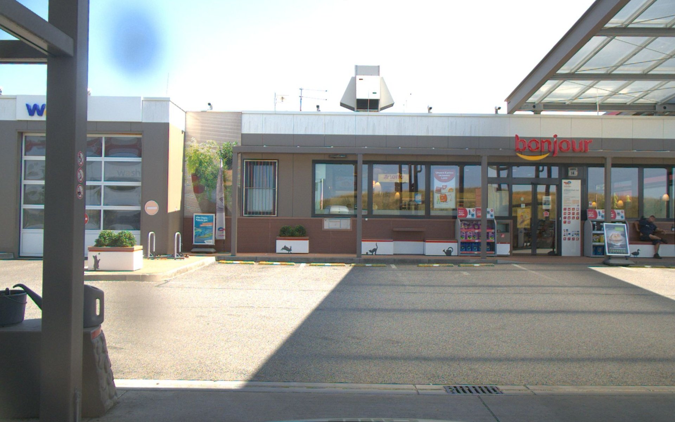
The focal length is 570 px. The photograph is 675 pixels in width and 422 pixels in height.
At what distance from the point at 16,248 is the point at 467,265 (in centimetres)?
1295

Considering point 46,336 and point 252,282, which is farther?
point 252,282

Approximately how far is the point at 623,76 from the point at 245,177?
1145cm

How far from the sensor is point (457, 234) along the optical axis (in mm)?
18038

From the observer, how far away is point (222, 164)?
18.1 metres

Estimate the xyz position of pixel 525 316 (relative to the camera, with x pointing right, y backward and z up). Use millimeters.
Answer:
(2747, -8531, -1558)

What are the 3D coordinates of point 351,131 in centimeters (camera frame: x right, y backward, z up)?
(28, -1835, 235)

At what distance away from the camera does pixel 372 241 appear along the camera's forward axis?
1775 centimetres

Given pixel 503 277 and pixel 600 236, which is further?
pixel 600 236

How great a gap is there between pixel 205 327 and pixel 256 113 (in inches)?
464

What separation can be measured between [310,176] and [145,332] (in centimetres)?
1154

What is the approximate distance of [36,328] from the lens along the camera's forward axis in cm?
422

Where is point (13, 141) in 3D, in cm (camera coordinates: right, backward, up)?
(-958, -1649, 184)

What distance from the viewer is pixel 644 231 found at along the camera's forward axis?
1805 centimetres

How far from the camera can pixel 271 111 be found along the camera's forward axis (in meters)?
18.3

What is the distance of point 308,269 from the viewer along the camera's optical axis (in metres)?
14.5

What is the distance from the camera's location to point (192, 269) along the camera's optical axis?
13.6m

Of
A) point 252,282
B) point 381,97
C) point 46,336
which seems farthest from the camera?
point 381,97

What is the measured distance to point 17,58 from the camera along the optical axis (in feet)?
12.6

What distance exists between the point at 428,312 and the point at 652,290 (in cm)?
539

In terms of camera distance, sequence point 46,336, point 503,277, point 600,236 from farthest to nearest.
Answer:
point 600,236 > point 503,277 > point 46,336

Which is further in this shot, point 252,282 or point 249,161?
point 249,161

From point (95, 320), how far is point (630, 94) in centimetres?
1860
